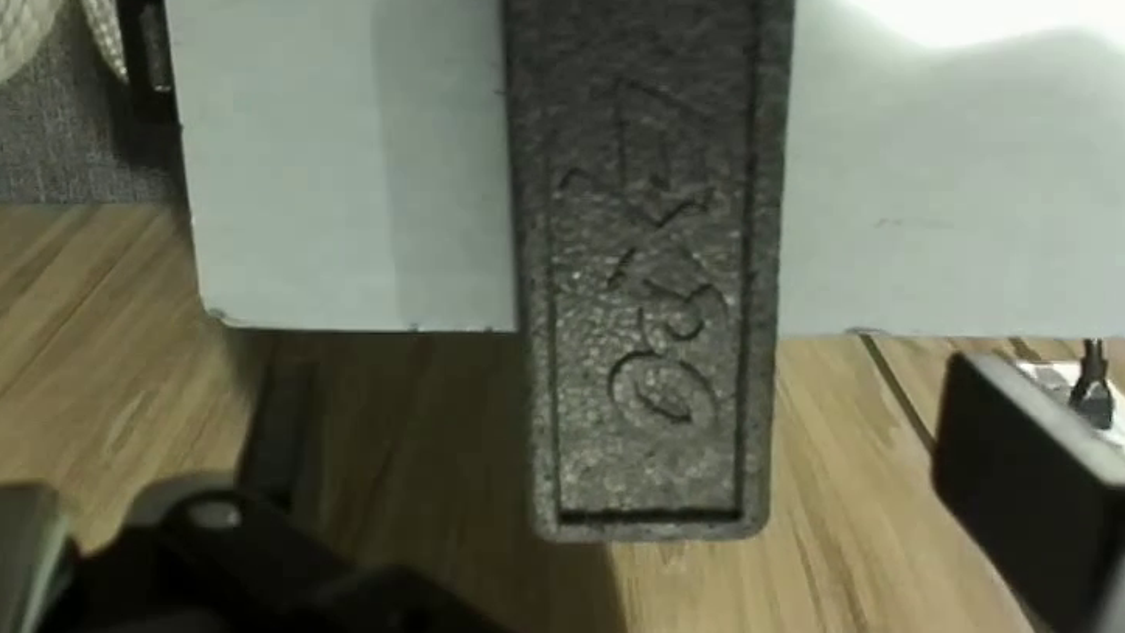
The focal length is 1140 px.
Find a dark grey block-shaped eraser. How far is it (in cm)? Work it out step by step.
Location: (650, 216)
Edges: (511, 224), (780, 220)
Span in pixels = sqrt((780 - 511)**2 + (224 - 220)**2) = 269 px
Real span ~ 5.0 cm
Distance from the camera = focal length * real span / span in pixels = 1140 * 5.0 / 269 = 21.2 cm
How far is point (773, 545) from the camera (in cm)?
60.2
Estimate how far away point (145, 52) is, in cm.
24.8
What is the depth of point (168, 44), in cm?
24.5
